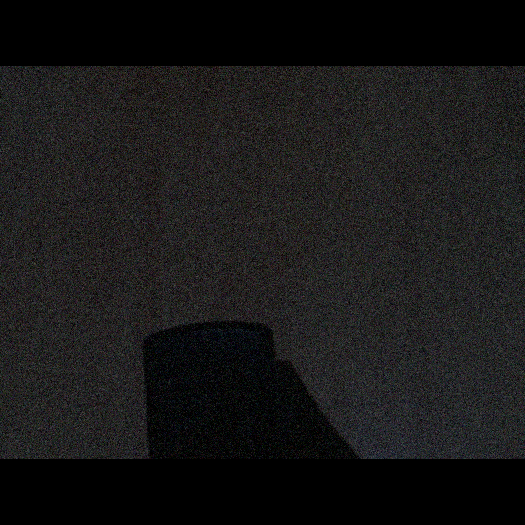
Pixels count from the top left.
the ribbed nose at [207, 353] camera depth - 14.1 cm
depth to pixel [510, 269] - 24.2 cm
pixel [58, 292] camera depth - 26.4 cm
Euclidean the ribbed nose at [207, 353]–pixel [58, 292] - 14.7 cm
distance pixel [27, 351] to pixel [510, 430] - 19.8 cm
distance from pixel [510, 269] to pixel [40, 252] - 21.2 cm
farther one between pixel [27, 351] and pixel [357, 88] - pixel [357, 88]
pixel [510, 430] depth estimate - 21.3 cm
